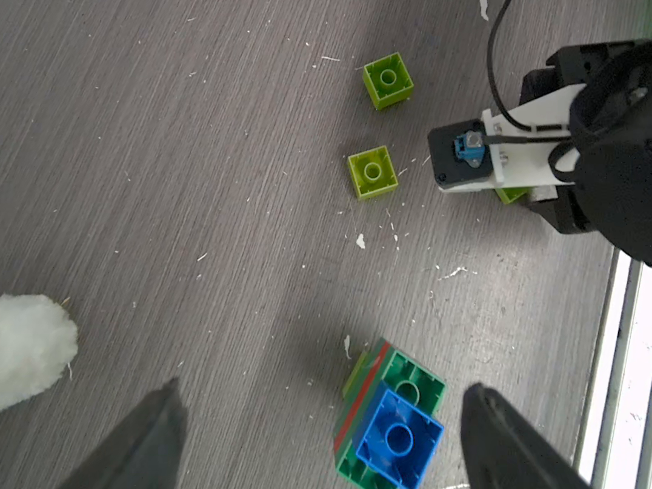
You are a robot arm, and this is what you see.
(1) Is the blue brick right of the gripper or left of it?
Solution: right
(2) How far in front of the end effector tip, along its axis, is the blue brick? Use centimeters.
Solution: 6.4 centimetres
